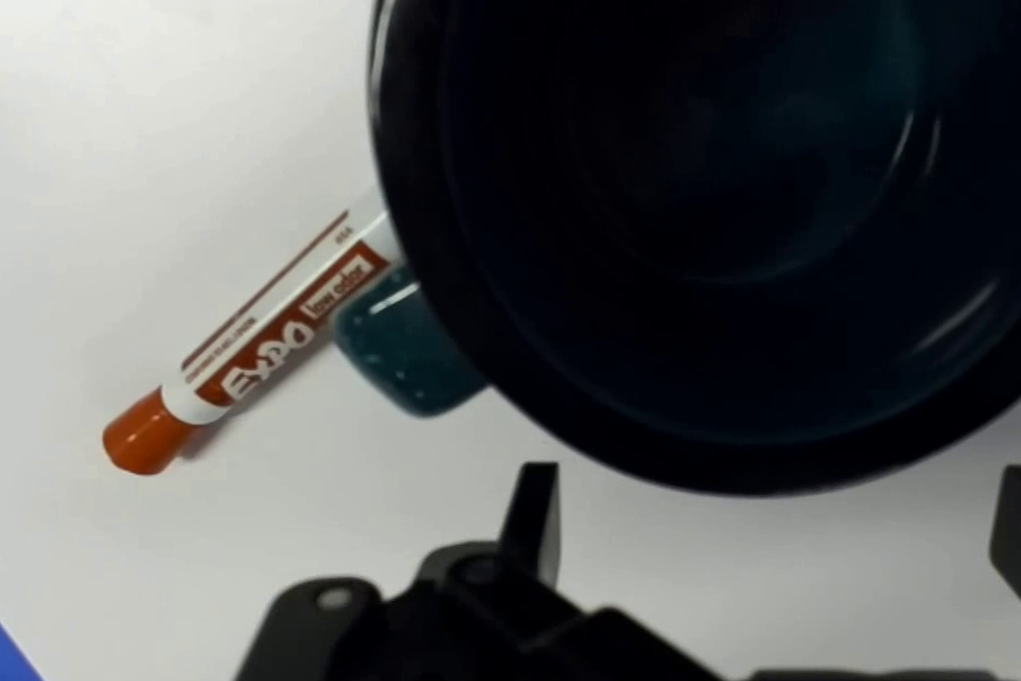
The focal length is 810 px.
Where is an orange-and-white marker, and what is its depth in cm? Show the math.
Pixel: (348, 256)
Edges: (235, 314), (282, 366)
Span in the image = sqrt((282 - 235)**2 + (366 - 314)**2) = 70 px
True span ~ 1.8 cm
Depth = focal length * true span / span in the image = 810 * 1.8 / 70 = 20.8 cm
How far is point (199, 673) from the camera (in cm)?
27.4
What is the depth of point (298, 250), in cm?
21.1
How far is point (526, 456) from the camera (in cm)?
23.1
